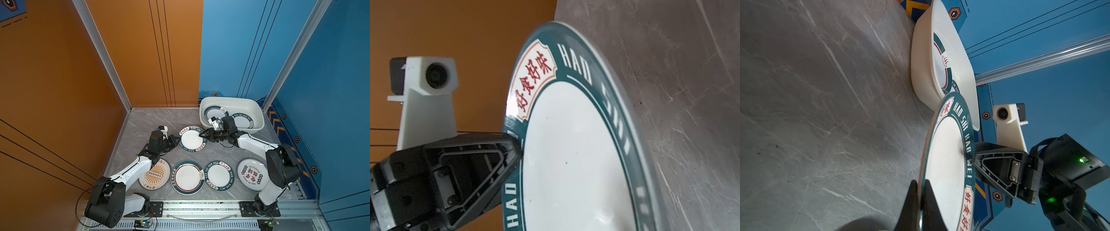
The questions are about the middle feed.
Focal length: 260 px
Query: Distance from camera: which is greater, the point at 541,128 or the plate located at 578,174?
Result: That's the point at 541,128.
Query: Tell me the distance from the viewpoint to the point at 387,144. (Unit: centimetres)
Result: 67.4 centimetres from the camera.
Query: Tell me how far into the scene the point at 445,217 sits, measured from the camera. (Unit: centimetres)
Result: It's 22.8 centimetres away.
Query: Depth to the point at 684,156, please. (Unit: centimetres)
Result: I'd estimate 23.9 centimetres.
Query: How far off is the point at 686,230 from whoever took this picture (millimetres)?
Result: Depth: 232 millimetres.
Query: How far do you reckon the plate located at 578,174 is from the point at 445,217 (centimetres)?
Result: Estimated: 13.7 centimetres.
